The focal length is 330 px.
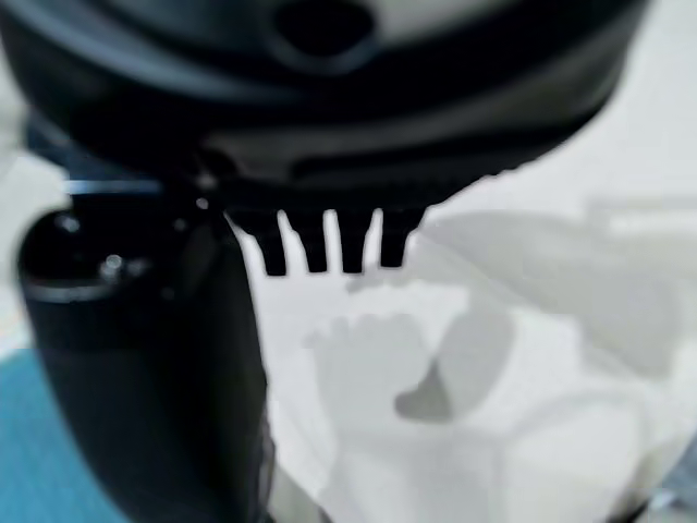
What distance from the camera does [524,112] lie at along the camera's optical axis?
5.4cm

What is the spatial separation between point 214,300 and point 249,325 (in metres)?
0.017

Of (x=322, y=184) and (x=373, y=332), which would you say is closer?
(x=322, y=184)

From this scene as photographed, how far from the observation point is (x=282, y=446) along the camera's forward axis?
288 millimetres

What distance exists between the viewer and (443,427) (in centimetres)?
22.4

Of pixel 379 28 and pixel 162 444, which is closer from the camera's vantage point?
pixel 379 28

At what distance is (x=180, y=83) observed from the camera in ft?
0.150

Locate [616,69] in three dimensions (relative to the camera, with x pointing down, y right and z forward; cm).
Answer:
(-5.2, 6.9, 8.4)

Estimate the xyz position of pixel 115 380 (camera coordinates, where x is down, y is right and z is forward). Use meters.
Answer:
(0.021, -0.044, 0.063)

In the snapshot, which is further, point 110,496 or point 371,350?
point 371,350

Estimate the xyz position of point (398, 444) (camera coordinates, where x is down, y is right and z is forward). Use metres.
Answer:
(0.124, 0.036, 0.238)

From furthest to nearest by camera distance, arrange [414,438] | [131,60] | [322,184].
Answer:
1. [414,438]
2. [322,184]
3. [131,60]

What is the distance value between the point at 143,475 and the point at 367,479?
0.695 ft

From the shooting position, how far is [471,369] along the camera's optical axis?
0.729 ft

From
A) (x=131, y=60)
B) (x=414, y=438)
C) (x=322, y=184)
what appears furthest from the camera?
(x=414, y=438)

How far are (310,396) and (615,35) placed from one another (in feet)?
0.923

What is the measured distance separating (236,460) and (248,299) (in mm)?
41

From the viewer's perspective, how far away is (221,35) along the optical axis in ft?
0.140

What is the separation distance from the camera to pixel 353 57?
0.148ft

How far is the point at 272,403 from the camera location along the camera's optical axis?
303 mm

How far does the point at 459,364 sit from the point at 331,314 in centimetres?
11.4

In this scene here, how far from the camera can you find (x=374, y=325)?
0.267 m

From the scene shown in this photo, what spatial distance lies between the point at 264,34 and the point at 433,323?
223mm
